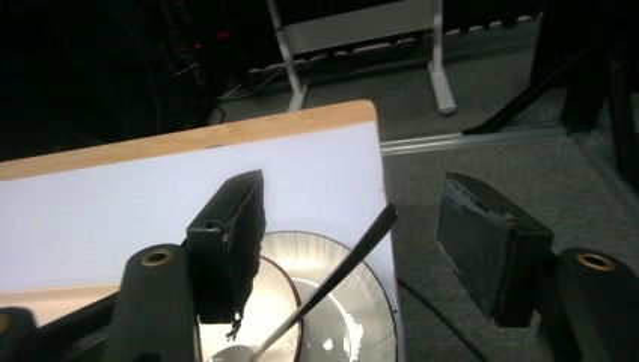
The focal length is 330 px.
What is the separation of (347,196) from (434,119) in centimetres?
120.4

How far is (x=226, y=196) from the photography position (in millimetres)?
85

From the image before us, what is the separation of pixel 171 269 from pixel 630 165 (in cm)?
131.8

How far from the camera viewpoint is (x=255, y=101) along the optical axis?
1917 millimetres

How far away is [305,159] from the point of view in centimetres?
40.0

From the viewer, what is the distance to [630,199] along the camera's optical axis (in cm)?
95.6

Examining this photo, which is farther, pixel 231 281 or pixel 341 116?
pixel 341 116

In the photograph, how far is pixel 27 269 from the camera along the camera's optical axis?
366mm

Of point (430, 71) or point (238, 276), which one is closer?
point (238, 276)

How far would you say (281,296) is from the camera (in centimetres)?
19.5

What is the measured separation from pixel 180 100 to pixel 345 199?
1509 mm

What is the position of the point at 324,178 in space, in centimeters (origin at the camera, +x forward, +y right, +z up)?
(36.5, 0.7, 0.2)

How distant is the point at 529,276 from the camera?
0.225 feet

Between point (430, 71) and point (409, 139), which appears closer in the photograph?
point (409, 139)

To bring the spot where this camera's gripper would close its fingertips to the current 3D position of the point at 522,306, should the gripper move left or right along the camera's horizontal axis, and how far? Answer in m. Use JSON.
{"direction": "right", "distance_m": 0.036}

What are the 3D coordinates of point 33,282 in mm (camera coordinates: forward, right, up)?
(347, -304, -109)

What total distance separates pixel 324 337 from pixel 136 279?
0.190 meters

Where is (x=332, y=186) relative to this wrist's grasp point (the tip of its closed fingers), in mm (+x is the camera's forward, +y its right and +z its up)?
(241, 6, 0)

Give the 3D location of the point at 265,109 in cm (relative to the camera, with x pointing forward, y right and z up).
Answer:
(181.6, -29.3, 39.4)

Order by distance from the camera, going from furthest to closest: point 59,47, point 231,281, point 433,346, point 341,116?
point 59,47 > point 433,346 > point 341,116 > point 231,281

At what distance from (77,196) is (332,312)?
1.373 feet

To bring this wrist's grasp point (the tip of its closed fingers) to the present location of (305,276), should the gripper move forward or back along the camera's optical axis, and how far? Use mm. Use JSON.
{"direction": "forward", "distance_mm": 153}

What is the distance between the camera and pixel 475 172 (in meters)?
1.144

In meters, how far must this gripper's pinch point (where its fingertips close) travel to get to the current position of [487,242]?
0.048

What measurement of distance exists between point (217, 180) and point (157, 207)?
78 mm

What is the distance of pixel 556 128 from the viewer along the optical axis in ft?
4.002

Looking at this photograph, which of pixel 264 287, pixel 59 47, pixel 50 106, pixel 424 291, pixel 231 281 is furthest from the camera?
pixel 50 106
